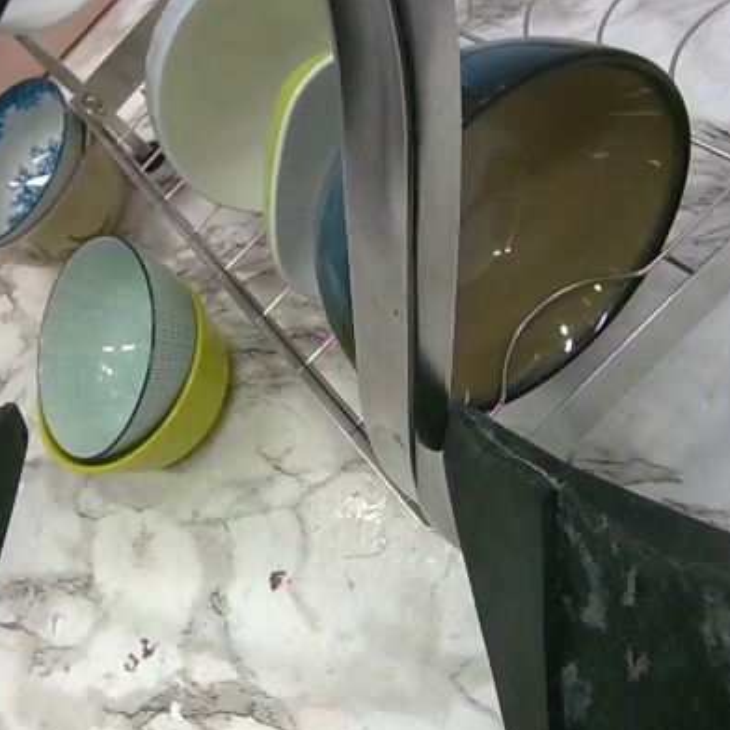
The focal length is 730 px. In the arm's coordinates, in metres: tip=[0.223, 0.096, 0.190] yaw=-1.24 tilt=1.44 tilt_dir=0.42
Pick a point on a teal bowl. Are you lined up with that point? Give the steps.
Teal bowl: at (576, 127)
Spot straight below the gripper: (508, 581)
Offset right in the picture: about 0.076 m
Offset up in the picture: about 0.095 m
Picture right, in the arm's axes = (cos(yaw), sin(yaw)) = (cos(-1.24), sin(-1.24)) = (0.325, -0.946)
Picture up, in the arm's axes = (-sin(yaw), cos(yaw)) = (0.946, 0.325)
Move = offset right * picture right + offset up * picture up = 0.076 * (0.325, -0.946) + 0.095 * (0.946, 0.325) = (0.115, -0.041) m
New position = tip + move = (0.223, 0.096) + (0.115, -0.041) = (0.338, 0.055) m
Length of the move = sqrt(0.115^2 + (-0.041)^2) = 0.122 m
Lined up (within 0.02 m)? 0.122 >= 0.02, so no
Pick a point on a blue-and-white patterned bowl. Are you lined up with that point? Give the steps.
Blue-and-white patterned bowl: at (21, 155)
Spot straight below the gripper: (508, 581)
Offset right in the picture: about -0.267 m
Offset up in the picture: about 0.316 m
Picture right, in the arm's axes = (cos(yaw), sin(yaw)) = (cos(-1.24), sin(-1.24)) = (0.325, -0.946)
Picture up, in the arm's axes = (-sin(yaw), cos(yaw)) = (0.946, 0.325)
Move = offset right * picture right + offset up * picture up = -0.267 * (0.325, -0.946) + 0.316 * (0.946, 0.325) = (0.212, 0.355) m
New position = tip + move = (0.223, 0.096) + (0.212, 0.355) = (0.435, 0.451) m
Length of the move = sqrt(0.212^2 + 0.355^2) = 0.413 m
Lined up (within 0.02 m)? 0.413 >= 0.02, so no
